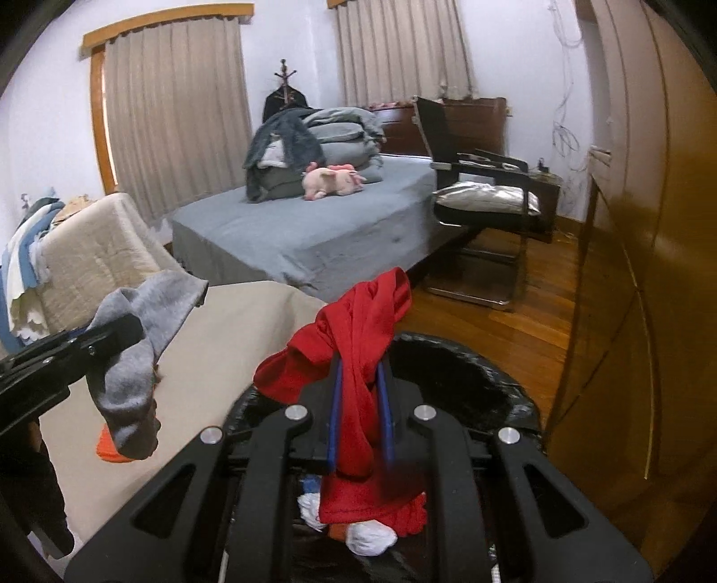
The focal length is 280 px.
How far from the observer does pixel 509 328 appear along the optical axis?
41.59 inches

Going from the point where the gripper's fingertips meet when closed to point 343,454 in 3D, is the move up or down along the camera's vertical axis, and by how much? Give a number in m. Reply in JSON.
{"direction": "down", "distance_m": 0.026}

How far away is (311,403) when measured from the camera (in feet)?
0.285

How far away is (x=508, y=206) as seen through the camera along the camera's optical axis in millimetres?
926

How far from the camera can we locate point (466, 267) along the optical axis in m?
1.463

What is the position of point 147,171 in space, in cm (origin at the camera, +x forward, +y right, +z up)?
(173.9, -191.1, 110.2)

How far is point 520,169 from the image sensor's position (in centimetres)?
114.9

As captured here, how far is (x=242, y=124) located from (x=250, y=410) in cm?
293.9

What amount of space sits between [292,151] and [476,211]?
3.315 ft

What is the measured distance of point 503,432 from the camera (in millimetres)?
67

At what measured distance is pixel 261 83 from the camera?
2196 mm

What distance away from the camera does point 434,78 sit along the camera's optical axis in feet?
5.877

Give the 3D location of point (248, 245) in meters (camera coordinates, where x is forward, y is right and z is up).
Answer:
(0.891, -0.384, 0.168)

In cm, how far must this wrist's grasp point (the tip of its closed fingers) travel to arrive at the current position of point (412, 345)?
23.3

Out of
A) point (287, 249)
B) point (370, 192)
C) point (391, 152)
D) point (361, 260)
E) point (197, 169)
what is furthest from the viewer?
point (391, 152)

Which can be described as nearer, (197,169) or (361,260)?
(361,260)

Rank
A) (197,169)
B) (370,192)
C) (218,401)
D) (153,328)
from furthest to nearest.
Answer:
(197,169) → (370,192) → (218,401) → (153,328)

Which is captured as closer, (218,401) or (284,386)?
(284,386)

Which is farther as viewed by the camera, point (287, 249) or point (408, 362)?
point (287, 249)

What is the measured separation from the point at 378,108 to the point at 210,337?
9.077 ft

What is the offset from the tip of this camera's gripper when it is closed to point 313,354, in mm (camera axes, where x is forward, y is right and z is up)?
(2, -24, 7)

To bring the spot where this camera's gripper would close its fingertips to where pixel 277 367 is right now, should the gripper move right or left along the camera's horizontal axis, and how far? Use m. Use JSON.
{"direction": "left", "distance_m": 0.051}

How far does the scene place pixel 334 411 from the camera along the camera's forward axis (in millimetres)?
83

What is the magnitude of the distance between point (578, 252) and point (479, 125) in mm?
1277

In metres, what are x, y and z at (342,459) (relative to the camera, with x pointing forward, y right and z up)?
(0.094, -0.007, -0.064)

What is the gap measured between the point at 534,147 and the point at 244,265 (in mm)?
2214

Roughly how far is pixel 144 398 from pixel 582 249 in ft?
6.860
